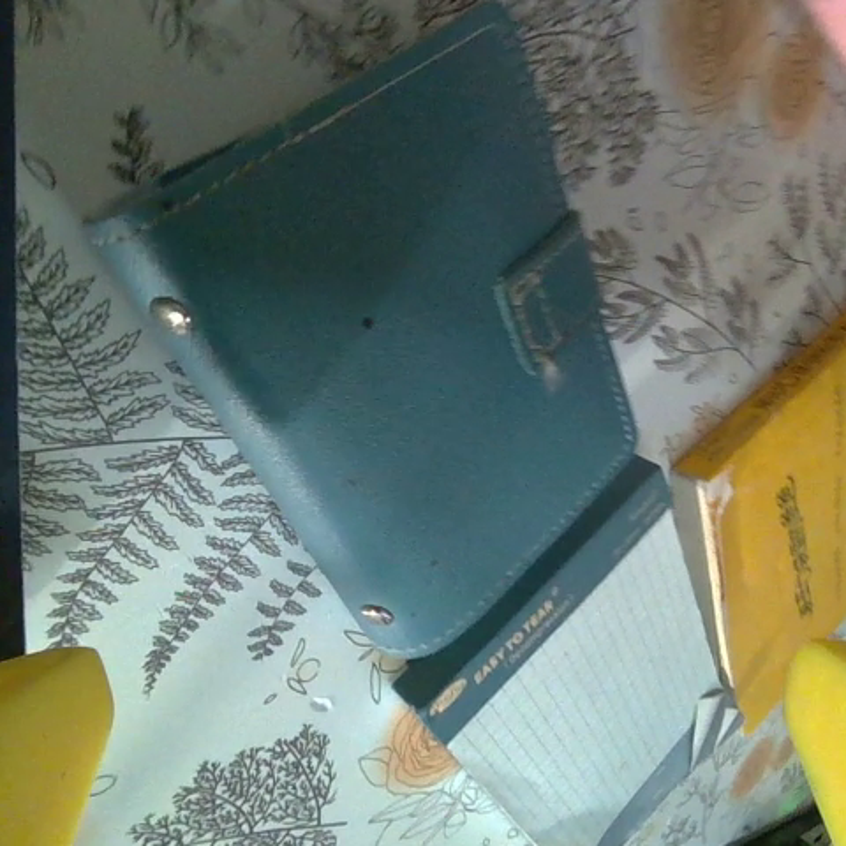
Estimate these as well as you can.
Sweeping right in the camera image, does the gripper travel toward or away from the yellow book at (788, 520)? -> Toward
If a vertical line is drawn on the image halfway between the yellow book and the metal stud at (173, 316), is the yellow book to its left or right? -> Right
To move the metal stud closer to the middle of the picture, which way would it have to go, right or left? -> Right
